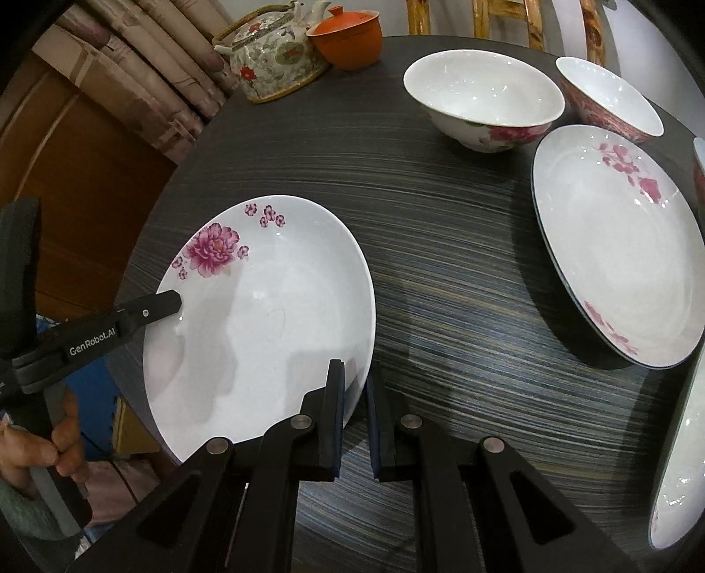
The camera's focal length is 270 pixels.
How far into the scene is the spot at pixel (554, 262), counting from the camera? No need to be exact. 0.10 meters.
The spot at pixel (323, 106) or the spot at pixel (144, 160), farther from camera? The spot at pixel (144, 160).
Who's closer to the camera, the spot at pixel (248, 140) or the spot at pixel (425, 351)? The spot at pixel (425, 351).
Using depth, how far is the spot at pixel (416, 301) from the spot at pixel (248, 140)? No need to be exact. 0.27 meters.
